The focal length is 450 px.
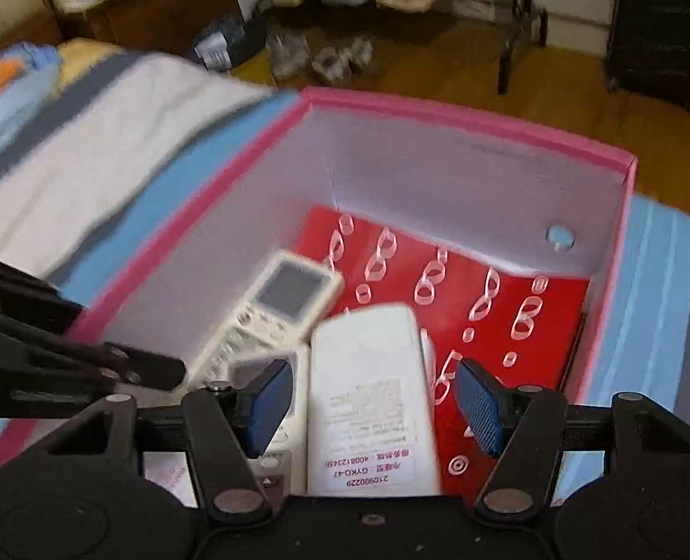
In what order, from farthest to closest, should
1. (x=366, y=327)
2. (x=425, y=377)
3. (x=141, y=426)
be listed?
(x=366, y=327) > (x=425, y=377) > (x=141, y=426)

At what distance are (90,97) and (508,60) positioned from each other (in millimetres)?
1018

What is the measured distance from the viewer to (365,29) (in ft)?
4.946

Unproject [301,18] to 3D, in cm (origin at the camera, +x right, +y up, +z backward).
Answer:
(-18.2, 102.0, -157.7)

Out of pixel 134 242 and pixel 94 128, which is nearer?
pixel 134 242

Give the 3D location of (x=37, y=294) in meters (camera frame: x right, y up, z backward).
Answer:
(-0.151, -0.008, -0.187)

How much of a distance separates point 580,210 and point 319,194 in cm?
17.8

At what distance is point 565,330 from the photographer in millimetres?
229

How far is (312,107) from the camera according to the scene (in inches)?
11.15

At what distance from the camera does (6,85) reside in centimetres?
59.1

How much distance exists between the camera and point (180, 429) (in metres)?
0.087

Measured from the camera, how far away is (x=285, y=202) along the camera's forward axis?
29.8 centimetres

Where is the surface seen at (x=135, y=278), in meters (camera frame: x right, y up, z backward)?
(-0.107, 0.000, -0.217)

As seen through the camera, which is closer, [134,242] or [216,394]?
[216,394]

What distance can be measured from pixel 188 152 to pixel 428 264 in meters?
0.295

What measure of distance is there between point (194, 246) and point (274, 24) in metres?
1.657

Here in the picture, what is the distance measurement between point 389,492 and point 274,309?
0.146 meters

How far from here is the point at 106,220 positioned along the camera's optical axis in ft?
1.329

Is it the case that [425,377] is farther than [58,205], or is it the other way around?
[58,205]

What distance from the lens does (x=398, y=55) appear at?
1354 millimetres

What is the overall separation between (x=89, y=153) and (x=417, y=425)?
51.3 cm

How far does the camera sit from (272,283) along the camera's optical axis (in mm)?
294

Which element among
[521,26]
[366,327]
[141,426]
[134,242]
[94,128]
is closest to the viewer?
[141,426]
